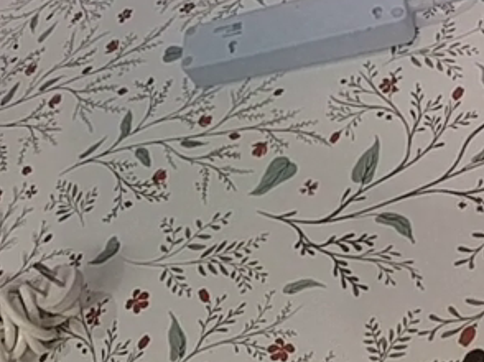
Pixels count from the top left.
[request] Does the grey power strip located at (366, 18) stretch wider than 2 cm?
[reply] yes
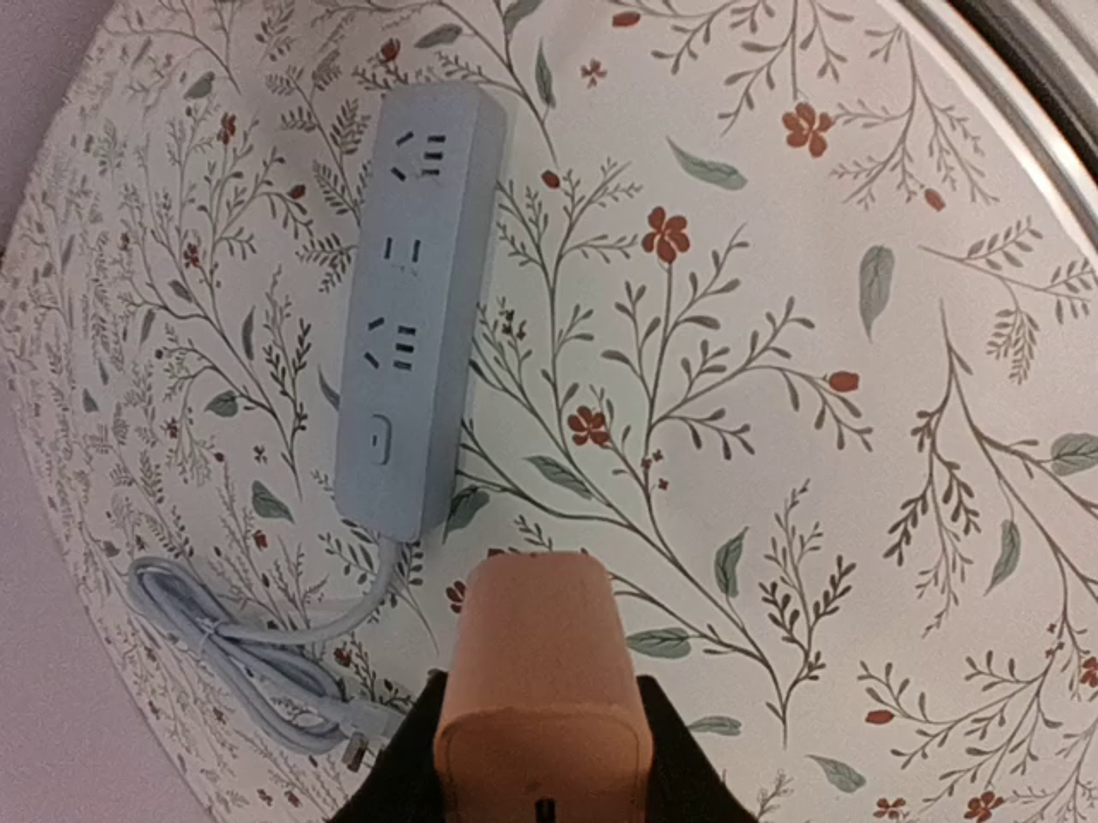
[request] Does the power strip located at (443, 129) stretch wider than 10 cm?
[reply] no
